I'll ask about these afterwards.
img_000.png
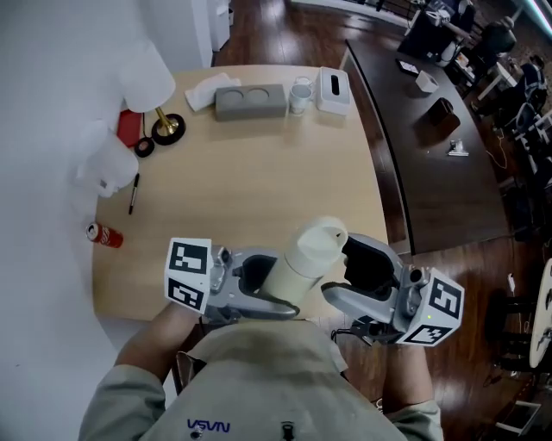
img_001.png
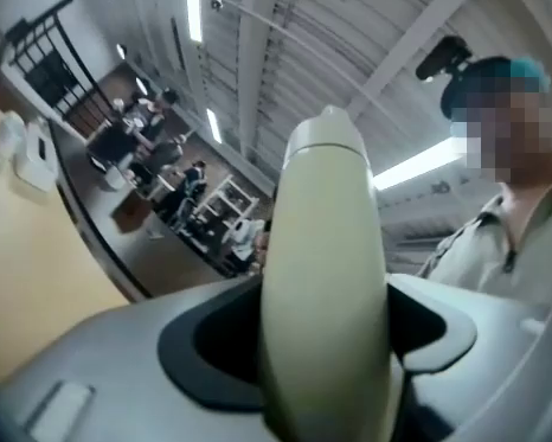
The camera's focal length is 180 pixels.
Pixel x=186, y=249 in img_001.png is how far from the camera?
3.9 ft
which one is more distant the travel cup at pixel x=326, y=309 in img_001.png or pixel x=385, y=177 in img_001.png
pixel x=385, y=177 in img_001.png
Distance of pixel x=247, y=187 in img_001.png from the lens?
15.9 ft
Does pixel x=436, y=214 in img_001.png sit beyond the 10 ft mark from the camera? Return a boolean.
false
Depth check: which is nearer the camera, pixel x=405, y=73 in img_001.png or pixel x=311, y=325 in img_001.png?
pixel x=311, y=325 in img_001.png
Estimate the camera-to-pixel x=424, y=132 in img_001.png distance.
4.3 ft
